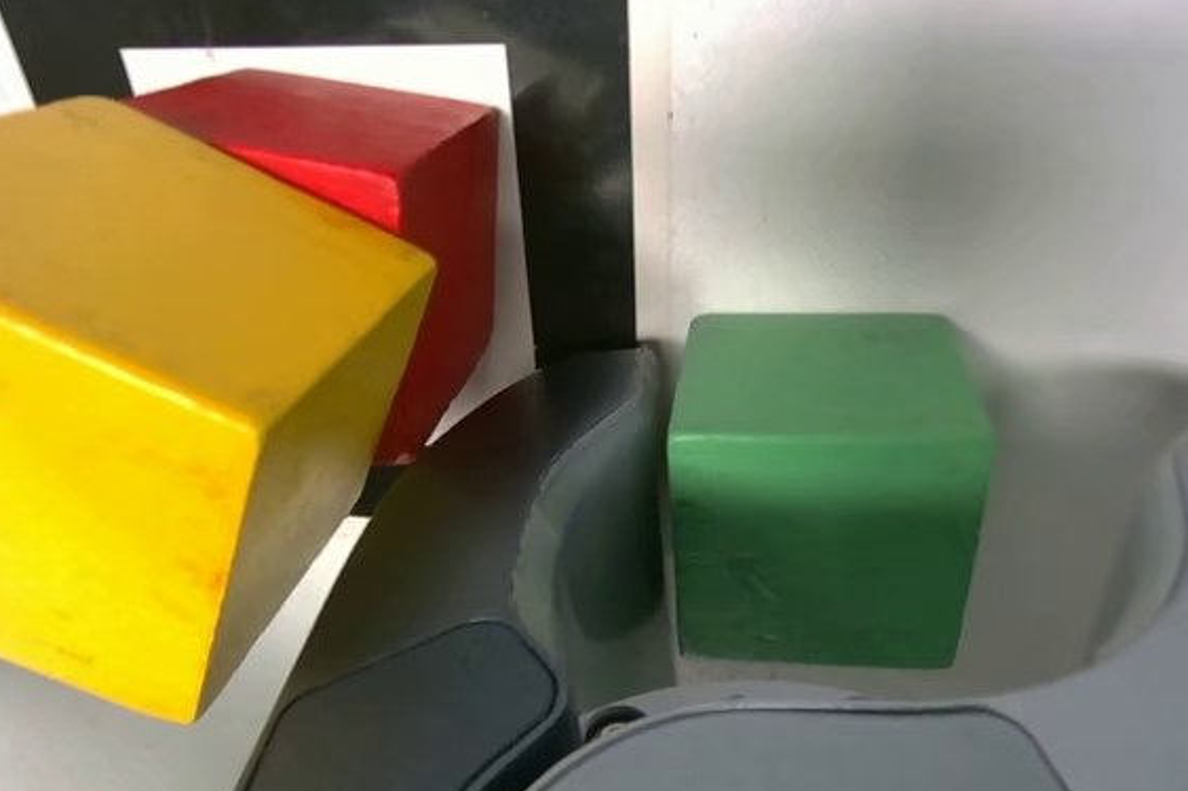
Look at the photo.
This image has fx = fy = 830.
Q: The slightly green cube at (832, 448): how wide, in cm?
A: 3.9cm
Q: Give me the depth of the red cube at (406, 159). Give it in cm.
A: 9.6cm
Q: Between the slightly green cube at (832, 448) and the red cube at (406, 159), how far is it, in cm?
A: 6.1cm
